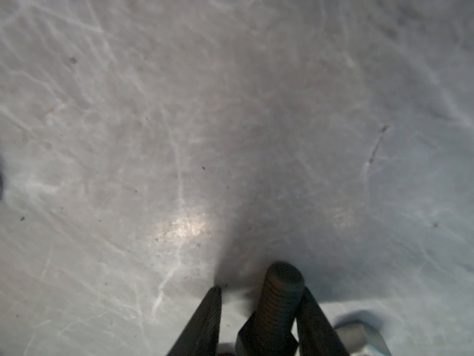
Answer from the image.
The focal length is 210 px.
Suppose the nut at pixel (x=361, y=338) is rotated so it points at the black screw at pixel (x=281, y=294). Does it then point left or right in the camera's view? left
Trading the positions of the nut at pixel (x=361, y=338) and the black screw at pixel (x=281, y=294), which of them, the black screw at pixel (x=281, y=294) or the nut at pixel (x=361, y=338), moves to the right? the black screw
